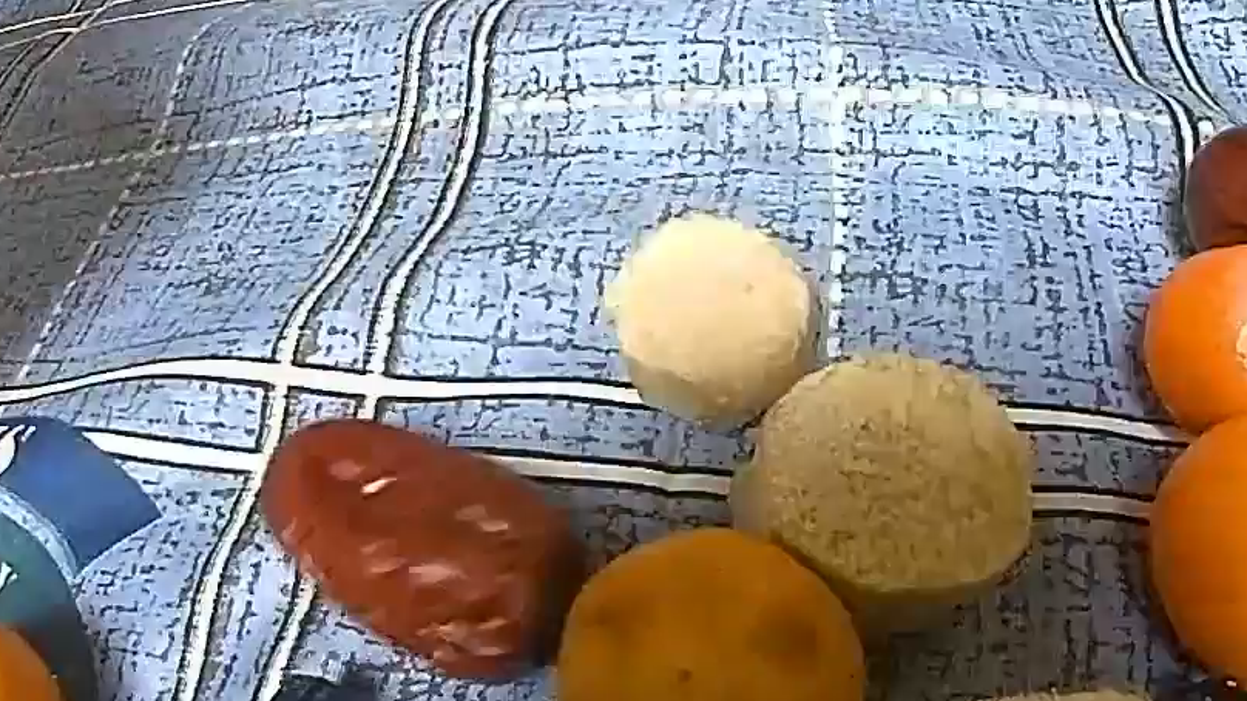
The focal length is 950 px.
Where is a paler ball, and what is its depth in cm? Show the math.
Position in the image: (713, 314)
Edge pixels: (631, 382), (789, 249)
Size in the image = sqrt((789 - 631)^2 + (382 - 249)^2) = 207 px
Physical size ≈ 2.9 cm
Distance from the camera = focal length * physical size / size in the image = 950 * 2.9 / 207 = 13.3 cm
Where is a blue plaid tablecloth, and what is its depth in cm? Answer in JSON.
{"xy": [767, 33], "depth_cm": 19.0}
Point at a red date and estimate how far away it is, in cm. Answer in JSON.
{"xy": [415, 545], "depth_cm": 10.2}
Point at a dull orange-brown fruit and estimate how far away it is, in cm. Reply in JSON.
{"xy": [712, 681], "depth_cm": 8.7}
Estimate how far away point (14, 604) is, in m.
0.114
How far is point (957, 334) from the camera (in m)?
0.146
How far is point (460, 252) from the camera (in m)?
0.156
